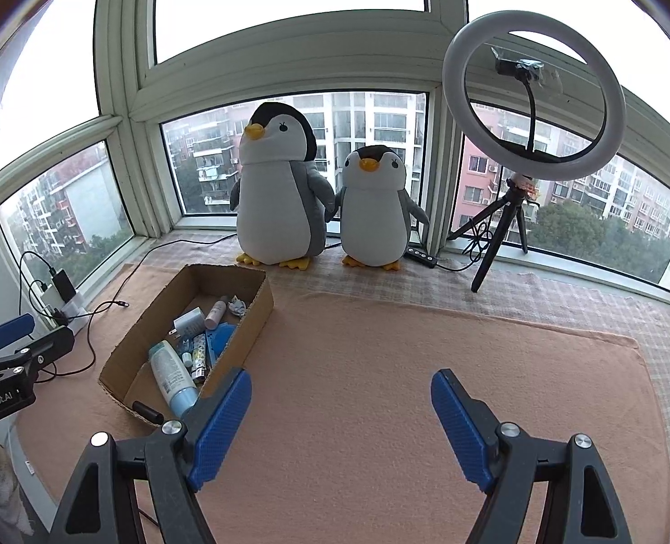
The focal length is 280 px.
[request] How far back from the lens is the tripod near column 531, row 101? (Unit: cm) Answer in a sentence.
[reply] That's 25.5 cm.
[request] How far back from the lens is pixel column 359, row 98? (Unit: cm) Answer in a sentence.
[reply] That's 44.4 cm.
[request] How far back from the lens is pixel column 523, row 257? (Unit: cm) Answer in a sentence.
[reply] That's 50.2 cm.
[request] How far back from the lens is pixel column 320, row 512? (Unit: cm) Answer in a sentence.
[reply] That's 19.5 cm.
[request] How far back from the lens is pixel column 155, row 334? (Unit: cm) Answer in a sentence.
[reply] That's 36.1 cm.
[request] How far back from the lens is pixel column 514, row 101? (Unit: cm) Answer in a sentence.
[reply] That's 32.0 cm.
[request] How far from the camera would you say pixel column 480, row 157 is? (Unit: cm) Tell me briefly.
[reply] Close to 43.7 cm.
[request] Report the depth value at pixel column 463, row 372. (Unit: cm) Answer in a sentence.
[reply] It's about 31.7 cm away.
